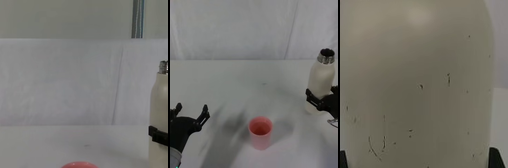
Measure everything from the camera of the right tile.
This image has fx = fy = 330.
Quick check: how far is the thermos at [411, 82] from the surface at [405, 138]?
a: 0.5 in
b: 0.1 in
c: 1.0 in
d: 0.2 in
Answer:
c: 1.0 in
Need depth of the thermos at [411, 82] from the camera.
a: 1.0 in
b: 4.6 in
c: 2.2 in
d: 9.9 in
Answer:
b: 4.6 in
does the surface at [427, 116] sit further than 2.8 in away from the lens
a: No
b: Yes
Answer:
b: Yes
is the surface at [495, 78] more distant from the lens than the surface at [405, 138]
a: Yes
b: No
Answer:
a: Yes
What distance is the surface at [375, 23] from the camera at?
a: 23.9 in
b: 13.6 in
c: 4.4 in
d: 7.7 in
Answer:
c: 4.4 in
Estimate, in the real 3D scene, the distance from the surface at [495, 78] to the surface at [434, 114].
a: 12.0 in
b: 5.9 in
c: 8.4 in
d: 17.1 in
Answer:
d: 17.1 in
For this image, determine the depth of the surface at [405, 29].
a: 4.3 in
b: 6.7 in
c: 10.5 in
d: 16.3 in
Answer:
a: 4.3 in
